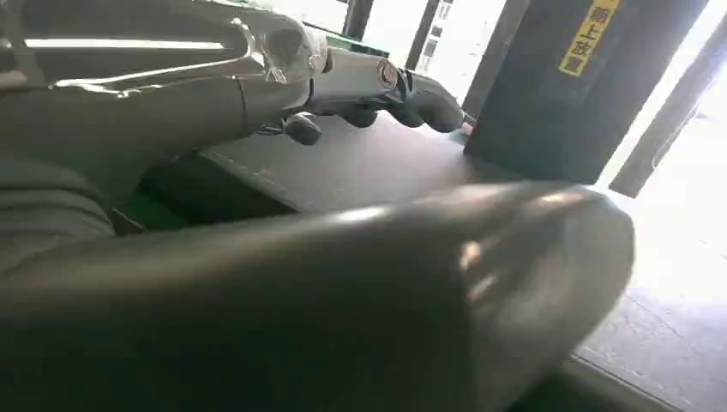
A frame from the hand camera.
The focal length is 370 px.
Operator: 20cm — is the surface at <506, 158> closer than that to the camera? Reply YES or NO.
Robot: NO
